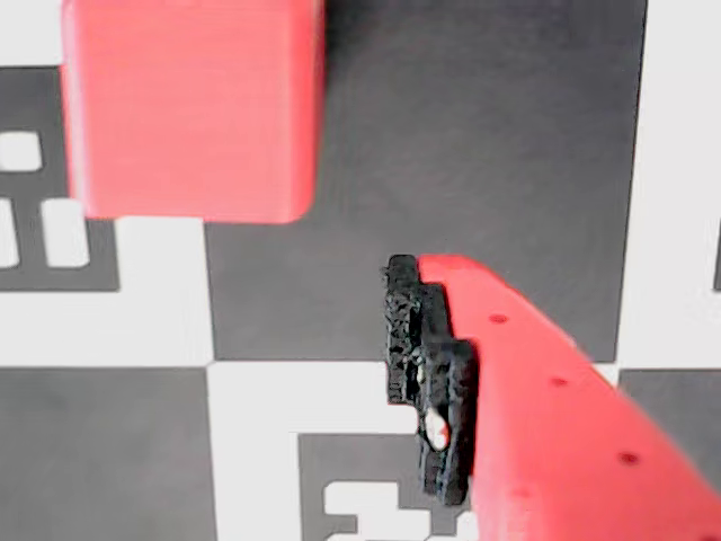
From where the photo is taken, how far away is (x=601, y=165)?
0.526 ft

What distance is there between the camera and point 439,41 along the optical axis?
0.498ft

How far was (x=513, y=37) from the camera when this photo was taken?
15.1 centimetres

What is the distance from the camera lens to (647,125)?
15.7cm

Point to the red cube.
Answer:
[190, 107]

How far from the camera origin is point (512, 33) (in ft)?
0.494

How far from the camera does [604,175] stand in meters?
0.161

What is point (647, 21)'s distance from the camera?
0.148 m
